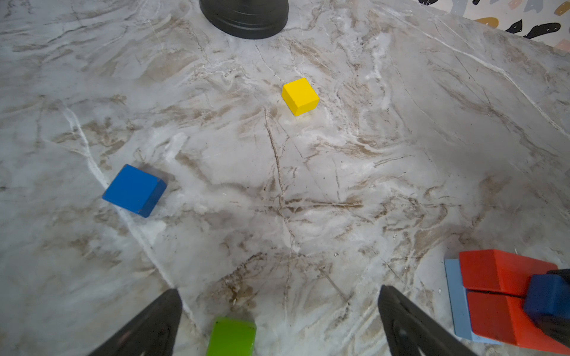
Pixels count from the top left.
After a quarter turn counterclockwise, is the blue cube at (134, 190) above or below the lime-green wood block at (232, 336)?
below

To line the lime-green wood block at (232, 336) up horizontally with the blue cube at (134, 190) in the image, which way should it not slide, left or right?
right

